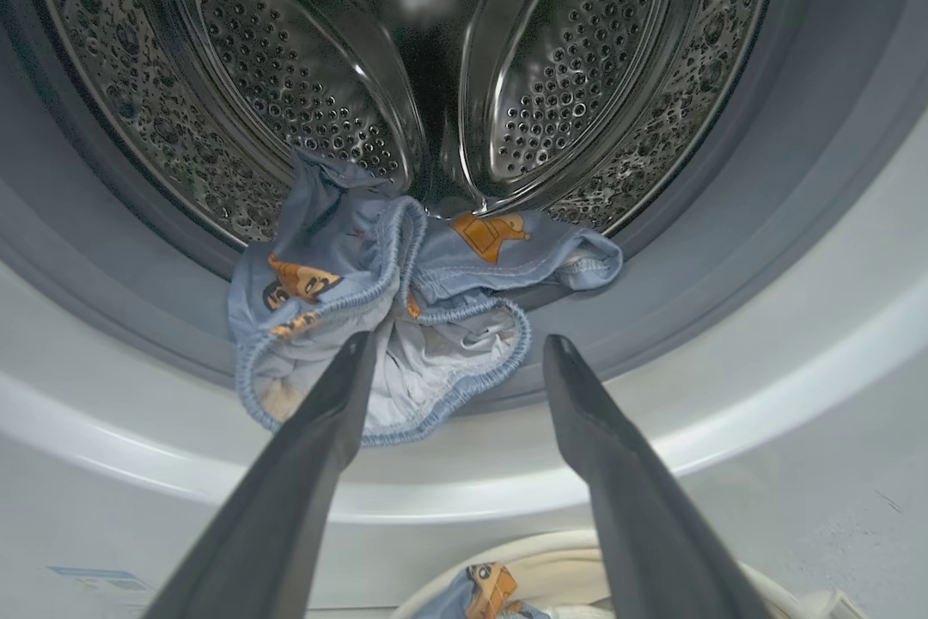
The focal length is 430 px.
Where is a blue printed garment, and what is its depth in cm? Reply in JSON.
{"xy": [374, 269], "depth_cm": 20.0}
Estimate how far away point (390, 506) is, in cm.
26.6
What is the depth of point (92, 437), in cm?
21.0
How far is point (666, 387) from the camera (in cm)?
22.2
